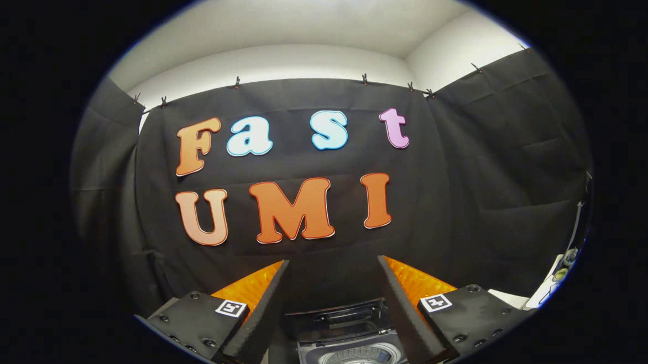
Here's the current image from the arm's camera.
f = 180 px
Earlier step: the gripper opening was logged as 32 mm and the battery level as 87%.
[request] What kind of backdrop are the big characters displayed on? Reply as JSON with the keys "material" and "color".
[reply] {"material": "cloth", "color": "black"}
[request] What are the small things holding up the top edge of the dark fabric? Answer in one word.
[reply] Clips
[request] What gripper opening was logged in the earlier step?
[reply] 32 mm
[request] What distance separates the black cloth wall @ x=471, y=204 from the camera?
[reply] 35.8 in.
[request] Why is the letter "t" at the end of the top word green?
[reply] The letter "t" is not green; it is light purple.
